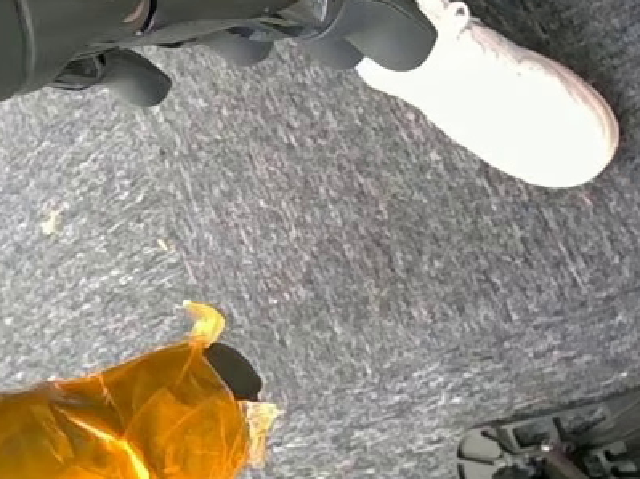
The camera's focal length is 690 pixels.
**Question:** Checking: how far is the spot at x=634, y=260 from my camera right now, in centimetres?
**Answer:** Approx. 54.9cm

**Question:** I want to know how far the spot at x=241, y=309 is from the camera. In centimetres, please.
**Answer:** Approx. 75.6cm

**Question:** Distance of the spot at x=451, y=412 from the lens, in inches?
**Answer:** Approx. 25.2in

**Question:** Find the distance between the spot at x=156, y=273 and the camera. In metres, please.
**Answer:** Approx. 0.824m

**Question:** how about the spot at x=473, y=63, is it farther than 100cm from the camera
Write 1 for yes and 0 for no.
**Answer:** 0

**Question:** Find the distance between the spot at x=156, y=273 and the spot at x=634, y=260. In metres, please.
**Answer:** Approx. 0.515m

